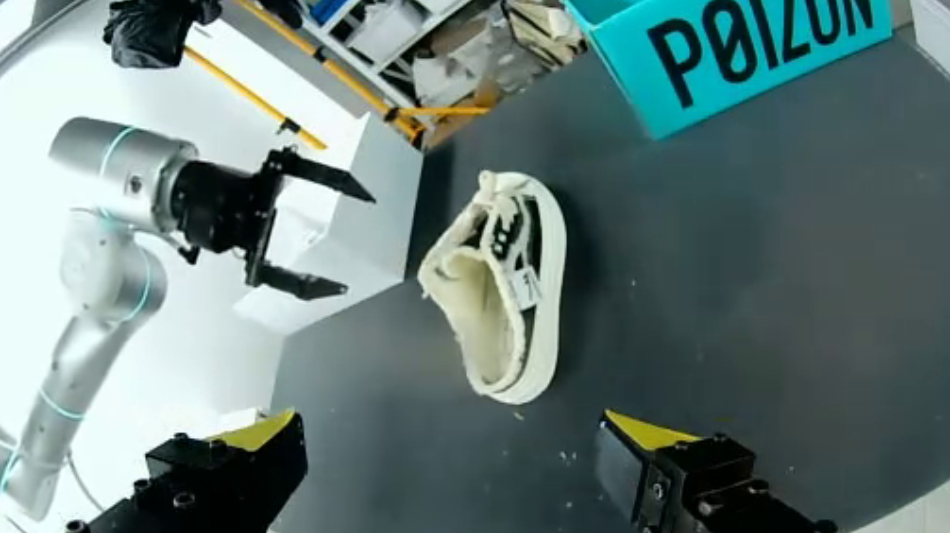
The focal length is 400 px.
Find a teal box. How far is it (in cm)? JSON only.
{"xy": [712, 0], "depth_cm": 23.4}
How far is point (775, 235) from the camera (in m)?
0.252
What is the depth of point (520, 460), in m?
0.329
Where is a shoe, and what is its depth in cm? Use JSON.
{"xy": [491, 237], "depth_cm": 35.6}
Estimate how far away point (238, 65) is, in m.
1.739
